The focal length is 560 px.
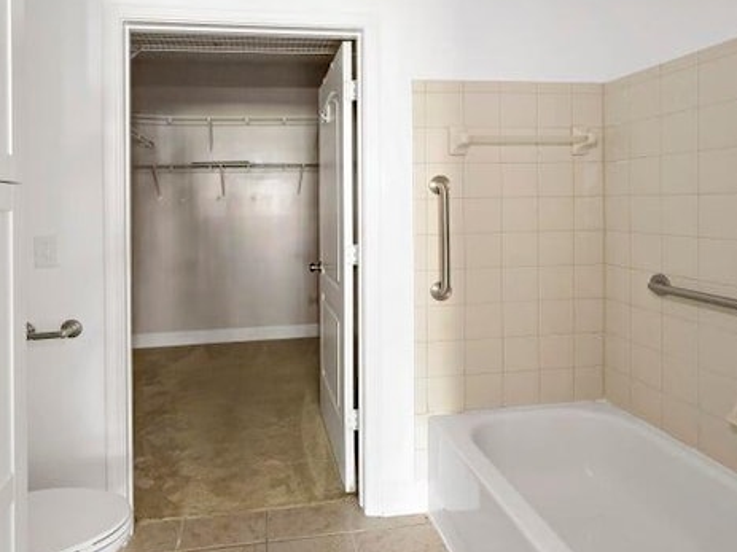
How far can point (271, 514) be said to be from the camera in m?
2.29

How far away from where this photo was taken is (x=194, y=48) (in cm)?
295

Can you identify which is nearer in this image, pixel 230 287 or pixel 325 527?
pixel 325 527

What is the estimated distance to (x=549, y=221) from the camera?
7.97 ft

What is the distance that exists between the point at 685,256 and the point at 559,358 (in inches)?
25.8

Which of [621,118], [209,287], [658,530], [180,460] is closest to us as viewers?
[658,530]

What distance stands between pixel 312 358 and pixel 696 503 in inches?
132

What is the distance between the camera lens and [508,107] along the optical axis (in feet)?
7.73

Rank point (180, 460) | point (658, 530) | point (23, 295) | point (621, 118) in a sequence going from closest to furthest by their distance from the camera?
point (23, 295), point (658, 530), point (621, 118), point (180, 460)

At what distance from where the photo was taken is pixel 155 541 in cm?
208

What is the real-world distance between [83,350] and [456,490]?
4.77ft

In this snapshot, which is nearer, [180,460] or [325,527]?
[325,527]

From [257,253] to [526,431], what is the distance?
3.64 meters

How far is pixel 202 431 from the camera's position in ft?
10.6

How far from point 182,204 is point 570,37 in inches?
151

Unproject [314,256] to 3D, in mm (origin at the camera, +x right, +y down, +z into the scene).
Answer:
(-539, -184, 5526)

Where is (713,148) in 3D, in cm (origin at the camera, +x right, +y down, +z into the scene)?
(114, -42, 195)

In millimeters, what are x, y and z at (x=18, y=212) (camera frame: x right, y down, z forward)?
(-666, -121, 1042)

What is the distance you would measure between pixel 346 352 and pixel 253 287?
3.19 meters

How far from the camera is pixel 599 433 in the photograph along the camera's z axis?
2319mm

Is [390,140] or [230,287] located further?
[230,287]

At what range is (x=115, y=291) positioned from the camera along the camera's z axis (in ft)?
6.71

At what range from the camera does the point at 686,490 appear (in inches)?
76.0
